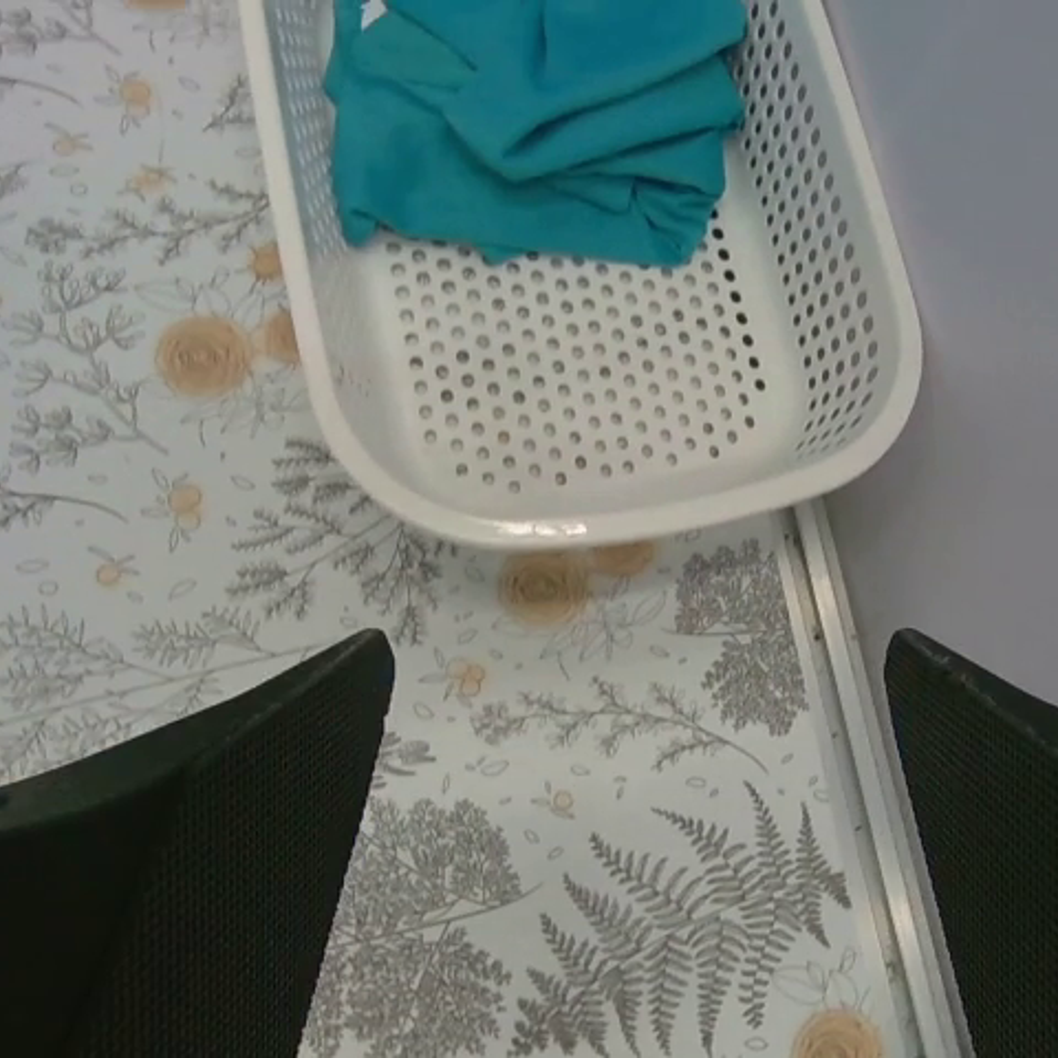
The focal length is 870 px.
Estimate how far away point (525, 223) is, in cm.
40.5
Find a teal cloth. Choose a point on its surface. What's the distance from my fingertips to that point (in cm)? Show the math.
Where the fingertips would meet: at (636, 650), depth ≈ 14.9 cm
Teal cloth: at (503, 126), depth ≈ 37.4 cm
Forward = object depth − fingertip depth = 37.4 − 14.9 = 22.5 cm
Right of the fingertips ≈ -6.0 cm
Down from the fingertips ≈ -19.8 cm
Distance = √(forward² + right² + down²) = √(22.5² + (-6.0)² + (-19.8)²) = 30.6 cm
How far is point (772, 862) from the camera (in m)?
0.378
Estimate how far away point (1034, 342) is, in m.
0.302
